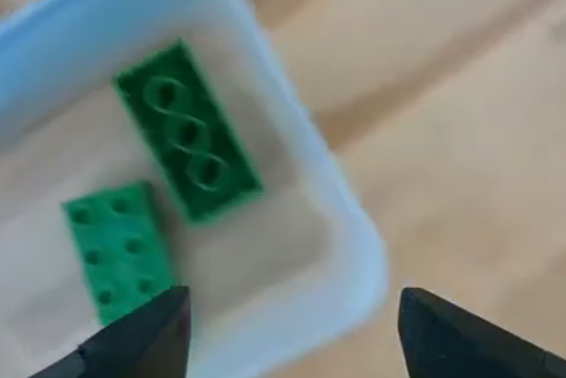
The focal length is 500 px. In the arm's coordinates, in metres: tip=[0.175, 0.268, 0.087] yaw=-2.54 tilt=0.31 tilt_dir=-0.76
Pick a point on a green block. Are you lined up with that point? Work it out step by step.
Green block: at (213, 178)
Where the gripper would land: (299, 260)
Offset right in the image ≈ -0.034 m
Offset up in the image ≈ 0.034 m
Image right, in the arm's axes = (cos(yaw), sin(yaw)) = (cos(-2.54), sin(-2.54)) = (-0.824, -0.566)
Image up, in the arm's axes = (-sin(yaw), cos(yaw)) = (0.566, -0.824)
Move = offset right * image right + offset up * image up = -0.034 * (-0.824, -0.566) + 0.034 * (0.566, -0.824) = (0.047, -0.009) m
New position = tip + move = (0.175, 0.268) + (0.047, -0.009) = (0.222, 0.259) m
Length of the move = sqrt(0.047^2 + (-0.009)^2) = 0.048 m
Lined up (within 0.02 m)? 0.048 >= 0.02, so no
